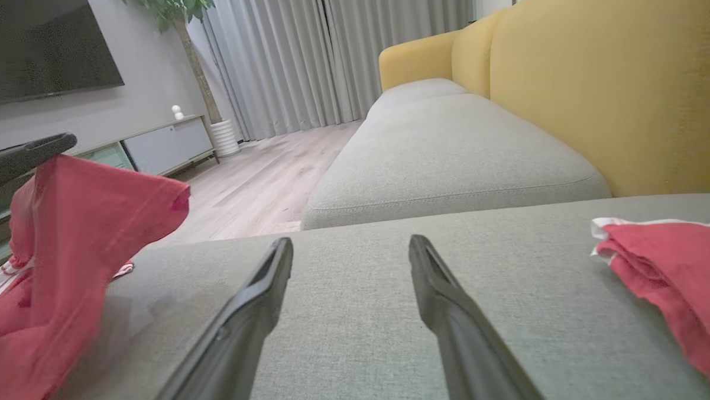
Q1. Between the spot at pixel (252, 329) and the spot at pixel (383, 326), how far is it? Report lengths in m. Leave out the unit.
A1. 0.16

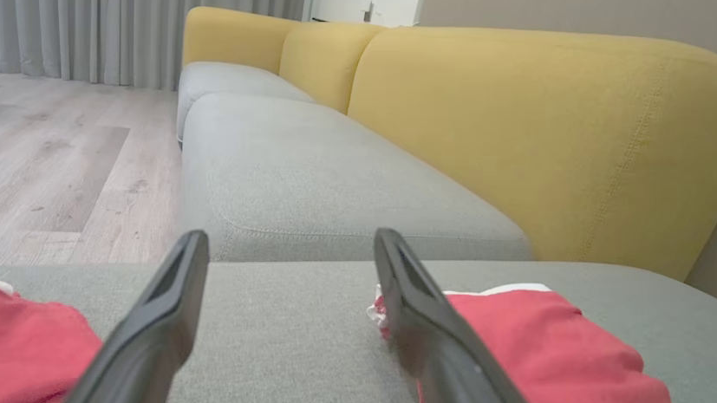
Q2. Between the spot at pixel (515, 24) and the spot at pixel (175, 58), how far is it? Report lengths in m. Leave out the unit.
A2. 2.67

